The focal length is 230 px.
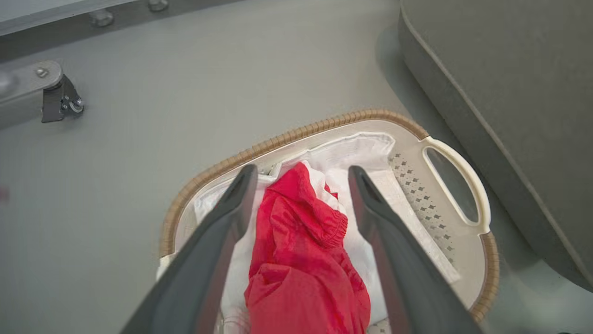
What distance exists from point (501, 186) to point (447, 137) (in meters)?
0.13

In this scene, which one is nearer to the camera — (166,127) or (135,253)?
(135,253)

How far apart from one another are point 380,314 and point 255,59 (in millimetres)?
462

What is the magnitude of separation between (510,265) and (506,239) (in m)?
0.04

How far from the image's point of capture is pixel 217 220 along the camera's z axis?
2.88 inches

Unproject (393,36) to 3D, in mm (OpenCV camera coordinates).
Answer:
(228, -290, 527)

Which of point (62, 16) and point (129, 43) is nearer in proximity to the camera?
point (62, 16)

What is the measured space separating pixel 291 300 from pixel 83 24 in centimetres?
61.2

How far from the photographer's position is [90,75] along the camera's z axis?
383mm

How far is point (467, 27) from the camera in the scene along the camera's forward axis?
29.4 cm

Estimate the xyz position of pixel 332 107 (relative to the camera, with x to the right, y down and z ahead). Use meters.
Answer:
(0.070, -0.100, 0.434)

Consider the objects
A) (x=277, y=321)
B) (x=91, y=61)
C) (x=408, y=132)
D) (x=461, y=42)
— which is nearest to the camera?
(x=277, y=321)

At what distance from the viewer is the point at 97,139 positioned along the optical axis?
349mm

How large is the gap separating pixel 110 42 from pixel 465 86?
622mm

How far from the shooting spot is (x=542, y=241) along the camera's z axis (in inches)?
12.37

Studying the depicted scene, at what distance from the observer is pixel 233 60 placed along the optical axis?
0.44 metres

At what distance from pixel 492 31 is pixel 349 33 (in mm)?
298

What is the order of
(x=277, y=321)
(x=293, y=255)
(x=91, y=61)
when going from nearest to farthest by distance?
(x=277, y=321) < (x=293, y=255) < (x=91, y=61)

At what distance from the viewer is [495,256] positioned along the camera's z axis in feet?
0.71

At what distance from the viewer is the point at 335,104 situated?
0.44 meters

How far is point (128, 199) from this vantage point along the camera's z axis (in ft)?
1.08

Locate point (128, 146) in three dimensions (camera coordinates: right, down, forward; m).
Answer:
(-0.269, -0.021, 0.353)

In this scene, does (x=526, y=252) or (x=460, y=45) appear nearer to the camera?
(x=460, y=45)
